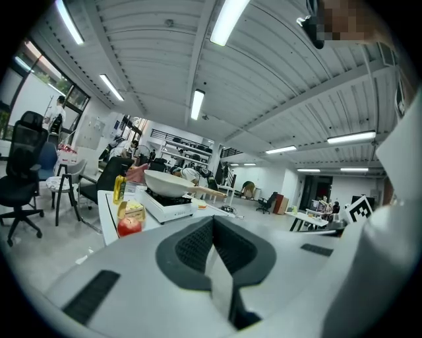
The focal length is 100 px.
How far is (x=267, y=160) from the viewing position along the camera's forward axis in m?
4.925

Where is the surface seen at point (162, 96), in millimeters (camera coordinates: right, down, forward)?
(-1423, -2070, 2345)

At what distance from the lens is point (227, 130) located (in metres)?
3.653

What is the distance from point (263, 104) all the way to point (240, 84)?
72.2 cm

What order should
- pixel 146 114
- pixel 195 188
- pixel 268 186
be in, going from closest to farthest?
pixel 195 188 → pixel 146 114 → pixel 268 186

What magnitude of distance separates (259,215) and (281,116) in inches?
140.79

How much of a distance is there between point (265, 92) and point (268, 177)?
4495mm

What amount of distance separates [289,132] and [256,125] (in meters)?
1.128

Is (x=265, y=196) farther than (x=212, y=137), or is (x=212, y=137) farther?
(x=265, y=196)

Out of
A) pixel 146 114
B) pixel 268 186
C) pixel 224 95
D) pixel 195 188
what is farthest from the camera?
pixel 268 186

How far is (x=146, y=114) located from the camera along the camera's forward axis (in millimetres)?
3477

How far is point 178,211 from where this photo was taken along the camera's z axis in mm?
451

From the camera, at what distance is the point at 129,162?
109.0cm

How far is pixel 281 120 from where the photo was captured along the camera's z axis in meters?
2.175

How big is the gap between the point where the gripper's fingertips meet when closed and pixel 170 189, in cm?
39.4

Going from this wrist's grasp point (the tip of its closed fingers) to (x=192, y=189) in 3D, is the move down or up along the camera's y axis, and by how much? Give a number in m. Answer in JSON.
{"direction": "down", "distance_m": 0.049}

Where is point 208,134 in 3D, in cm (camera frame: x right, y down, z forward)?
(-15.9, -147.7, 421.3)

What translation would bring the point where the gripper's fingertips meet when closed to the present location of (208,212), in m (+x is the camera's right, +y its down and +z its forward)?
(-0.030, 0.279, 0.599)

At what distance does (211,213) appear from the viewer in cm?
70.1

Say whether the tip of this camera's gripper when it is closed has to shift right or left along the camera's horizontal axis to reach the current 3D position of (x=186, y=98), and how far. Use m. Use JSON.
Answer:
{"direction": "left", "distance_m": 0.609}

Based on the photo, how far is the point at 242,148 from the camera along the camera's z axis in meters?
4.675

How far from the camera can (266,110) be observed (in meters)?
2.079

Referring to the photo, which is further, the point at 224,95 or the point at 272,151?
the point at 272,151

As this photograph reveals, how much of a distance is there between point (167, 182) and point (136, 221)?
0.690 feet

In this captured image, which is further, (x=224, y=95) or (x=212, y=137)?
(x=212, y=137)

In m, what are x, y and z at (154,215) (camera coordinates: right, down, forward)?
(-0.285, 0.238, 0.423)

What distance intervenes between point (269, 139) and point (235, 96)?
88.62 inches
